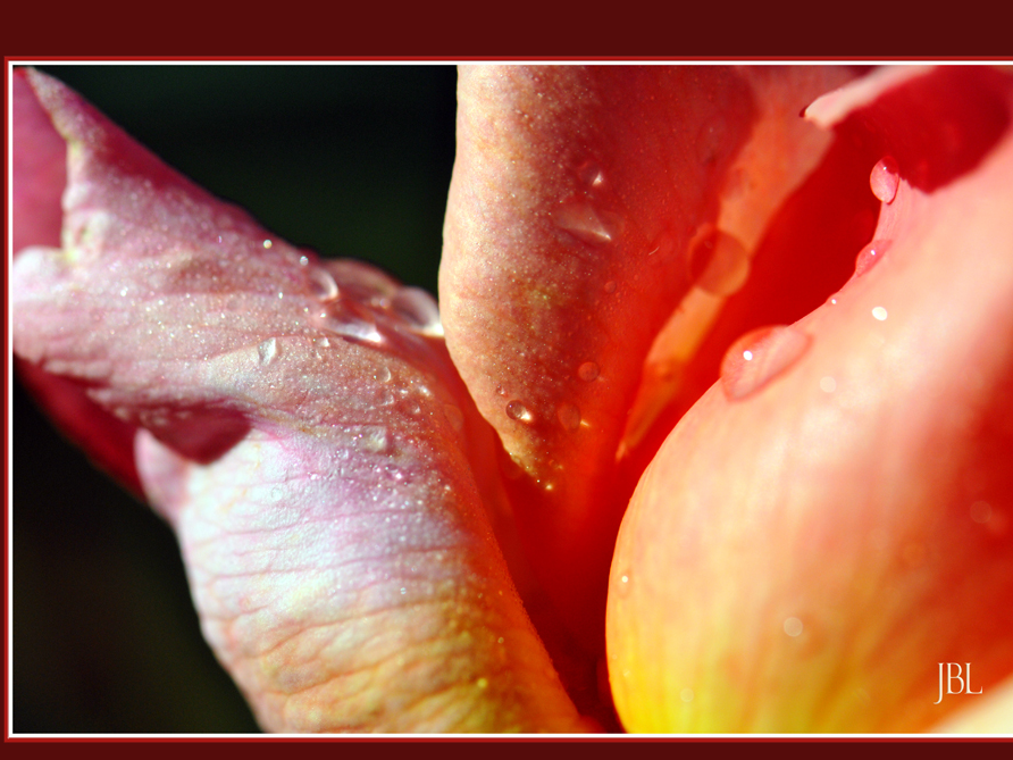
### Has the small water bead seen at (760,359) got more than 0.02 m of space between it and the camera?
yes

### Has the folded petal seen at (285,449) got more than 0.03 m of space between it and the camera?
yes

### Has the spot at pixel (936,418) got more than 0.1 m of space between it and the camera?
no

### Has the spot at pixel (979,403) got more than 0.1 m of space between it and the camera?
no

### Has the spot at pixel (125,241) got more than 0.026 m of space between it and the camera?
yes

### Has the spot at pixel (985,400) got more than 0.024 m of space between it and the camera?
yes

